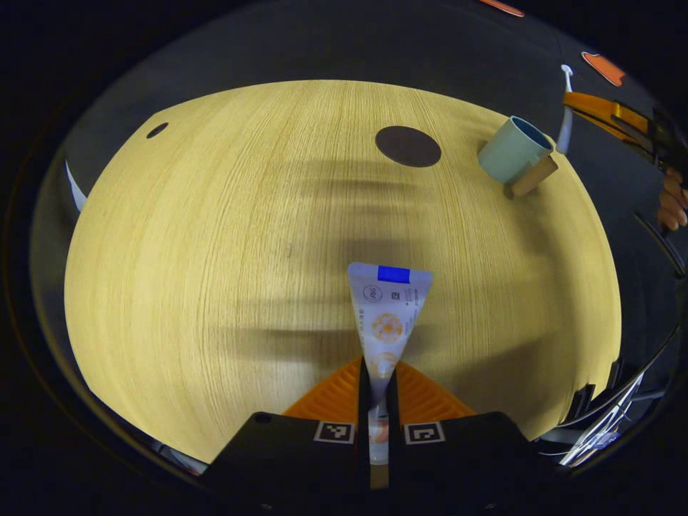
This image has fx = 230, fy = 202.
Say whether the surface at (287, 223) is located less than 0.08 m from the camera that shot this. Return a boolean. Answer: false
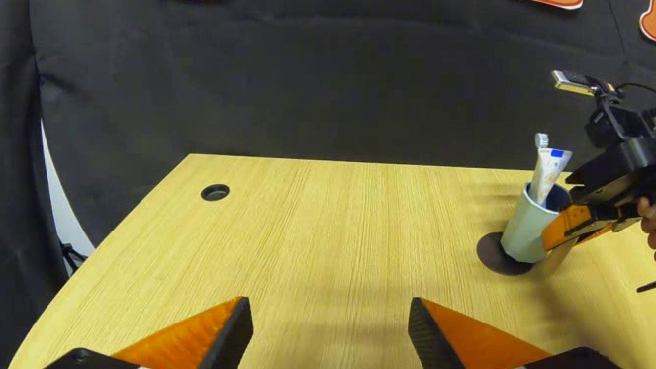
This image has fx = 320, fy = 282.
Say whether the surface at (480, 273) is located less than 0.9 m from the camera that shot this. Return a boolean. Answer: true
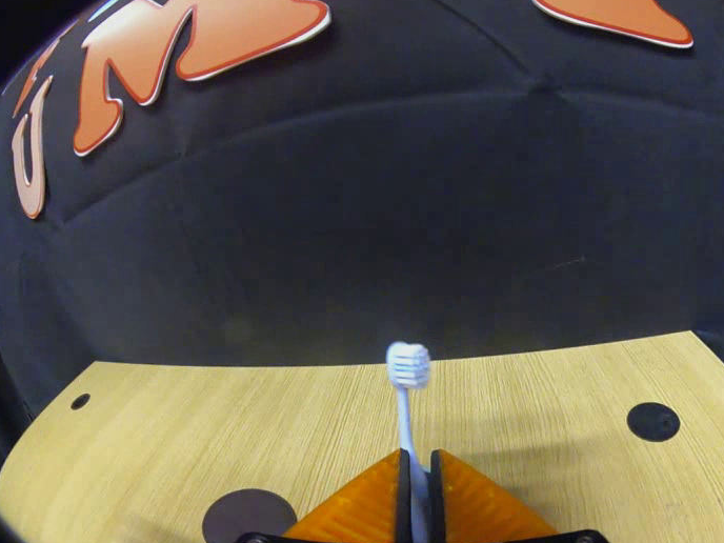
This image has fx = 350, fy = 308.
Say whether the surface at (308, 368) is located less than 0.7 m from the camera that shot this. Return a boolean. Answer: true
